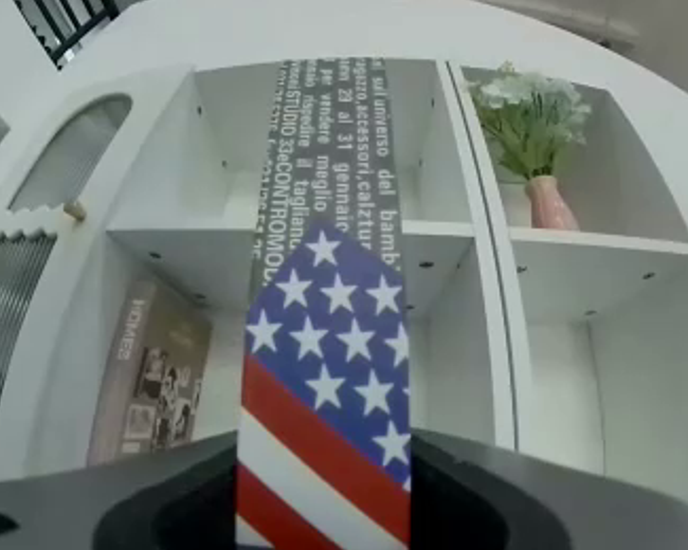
Between the spot at pixel (335, 123) and the spot at pixel (142, 214), which is further from where the shot was taken? Reply in plain English.
Answer: The spot at pixel (142, 214) sits farther back.
Give me the direct distance from the spot at pixel (89, 453) to the book at (149, 377). [m] Reply in plain English.
Answer: roughly 0.108 metres
Which has the lower depth value, the book at (149, 377) or the spot at pixel (212, 197)? Reply in plain English.
Answer: The book at (149, 377) is closest.
